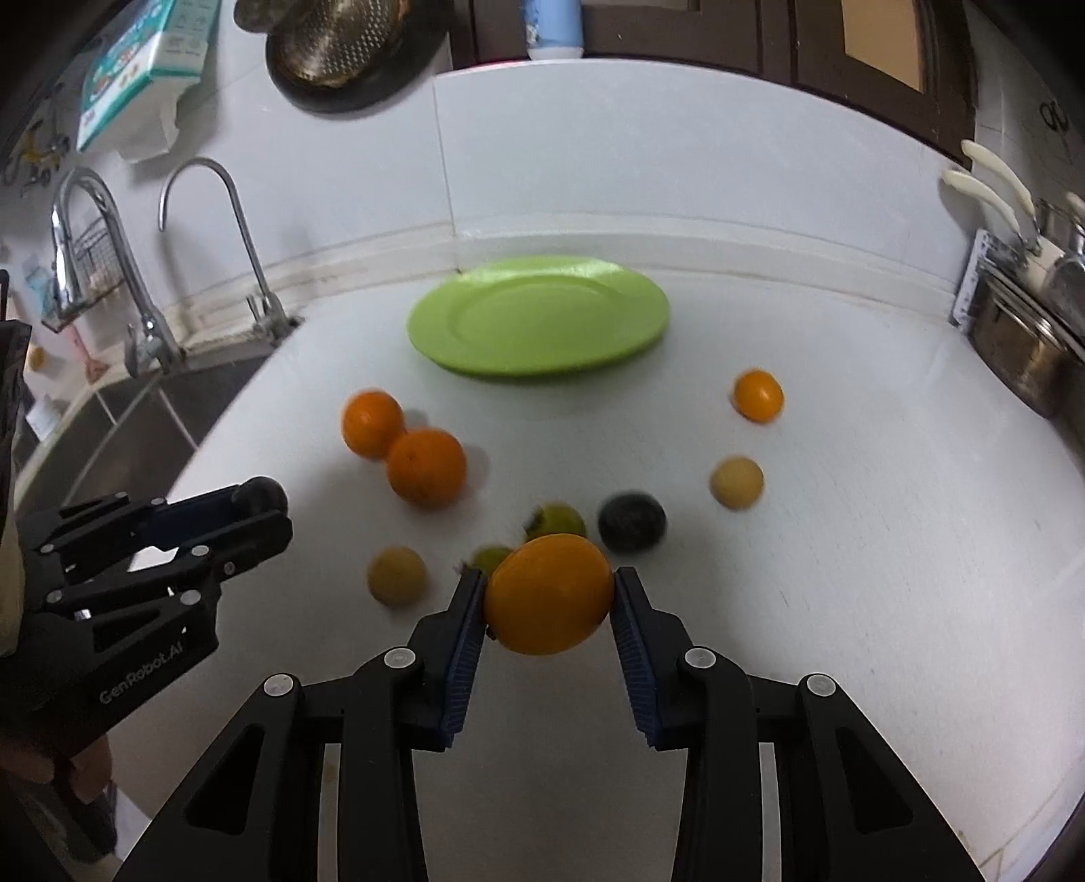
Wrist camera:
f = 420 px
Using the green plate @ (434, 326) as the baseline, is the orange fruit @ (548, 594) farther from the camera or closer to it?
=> closer
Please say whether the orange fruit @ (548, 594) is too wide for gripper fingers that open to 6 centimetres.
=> no
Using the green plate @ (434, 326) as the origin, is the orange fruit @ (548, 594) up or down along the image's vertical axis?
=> down
